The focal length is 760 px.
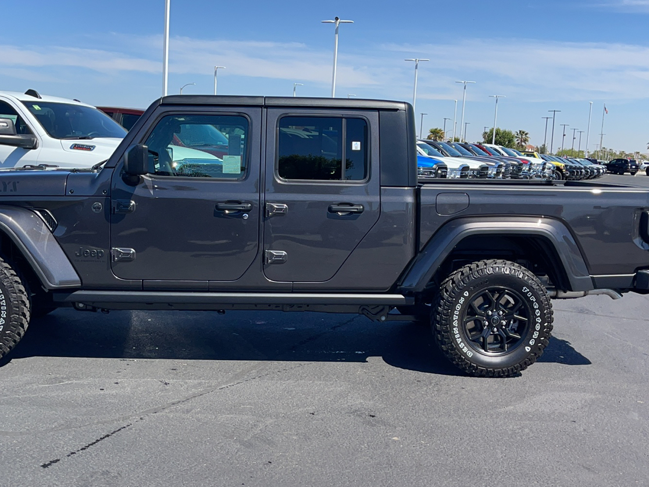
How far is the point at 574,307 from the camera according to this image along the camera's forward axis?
7920 mm

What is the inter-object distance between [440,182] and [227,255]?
173 centimetres

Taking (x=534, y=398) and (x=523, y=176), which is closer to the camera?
(x=534, y=398)

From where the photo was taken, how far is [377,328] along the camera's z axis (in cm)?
670

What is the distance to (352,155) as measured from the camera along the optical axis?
5.17m

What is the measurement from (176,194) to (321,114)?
1.12 m

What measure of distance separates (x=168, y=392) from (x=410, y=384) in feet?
5.33

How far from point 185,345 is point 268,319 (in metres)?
1.12

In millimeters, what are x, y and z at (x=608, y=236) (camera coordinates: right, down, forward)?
(1949, -48, 5302)

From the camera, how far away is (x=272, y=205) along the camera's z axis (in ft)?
16.5

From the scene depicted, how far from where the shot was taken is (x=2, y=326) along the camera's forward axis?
495 centimetres

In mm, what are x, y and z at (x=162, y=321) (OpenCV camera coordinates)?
(-1430, 688, 6630)

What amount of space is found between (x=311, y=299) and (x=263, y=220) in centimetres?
64

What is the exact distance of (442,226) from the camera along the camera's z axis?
5165 millimetres

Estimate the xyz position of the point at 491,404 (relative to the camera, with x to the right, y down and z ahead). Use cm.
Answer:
(105, 102, 482)

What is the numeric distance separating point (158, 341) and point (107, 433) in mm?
1931

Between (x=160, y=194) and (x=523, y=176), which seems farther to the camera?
(x=523, y=176)

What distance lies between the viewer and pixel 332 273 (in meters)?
5.16

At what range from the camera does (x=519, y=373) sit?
541 centimetres

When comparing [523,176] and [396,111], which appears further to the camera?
[523,176]

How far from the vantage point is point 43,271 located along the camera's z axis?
16.0 ft
